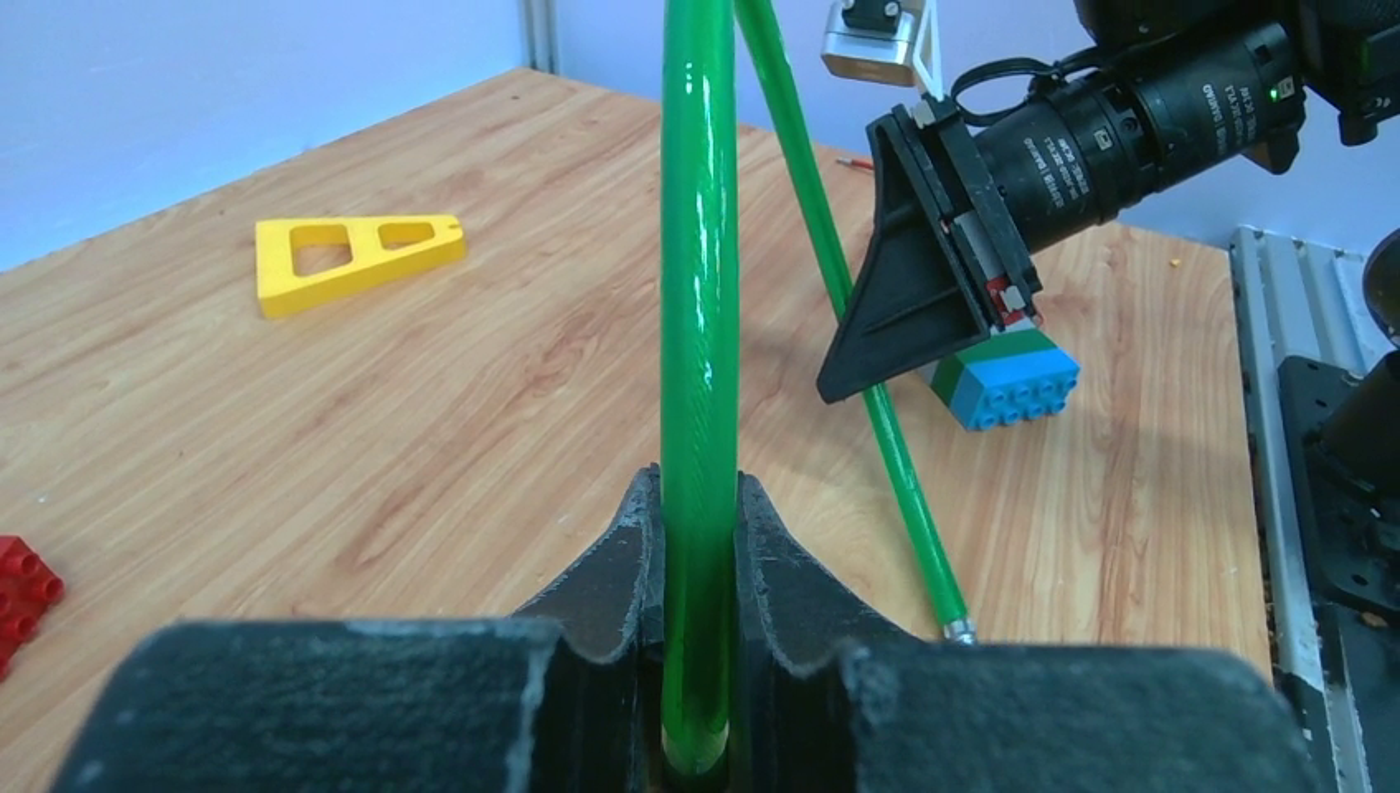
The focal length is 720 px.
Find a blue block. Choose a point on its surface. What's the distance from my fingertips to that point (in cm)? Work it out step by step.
Where the fingertips would meet: pixel (706, 487), depth ≈ 14.9 cm
Blue block: pixel (1012, 389), depth ≈ 37.5 cm
Ahead = object depth − fingertip depth = 37.5 − 14.9 = 22.6 cm
Right of the fingertips ≈ 15.9 cm
Down from the fingertips ≈ -2.5 cm
Total distance = √(ahead² + right² + down²) = √(22.6² + 15.9² + (-2.5)²) = 27.7 cm
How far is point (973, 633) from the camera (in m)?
0.292
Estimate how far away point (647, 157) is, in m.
0.618
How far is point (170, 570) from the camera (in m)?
0.289
